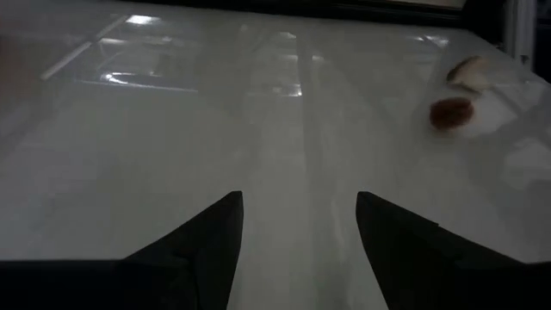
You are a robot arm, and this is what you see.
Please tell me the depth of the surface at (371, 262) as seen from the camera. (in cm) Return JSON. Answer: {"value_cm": 9.4}
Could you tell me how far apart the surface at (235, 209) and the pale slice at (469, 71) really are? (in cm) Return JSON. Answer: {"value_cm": 25.5}
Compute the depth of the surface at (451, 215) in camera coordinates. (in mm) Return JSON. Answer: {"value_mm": 151}
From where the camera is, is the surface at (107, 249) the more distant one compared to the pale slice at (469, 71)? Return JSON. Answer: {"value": false}
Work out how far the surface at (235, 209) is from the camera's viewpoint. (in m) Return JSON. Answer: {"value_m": 0.090}
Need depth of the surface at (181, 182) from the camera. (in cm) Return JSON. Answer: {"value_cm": 15.9}
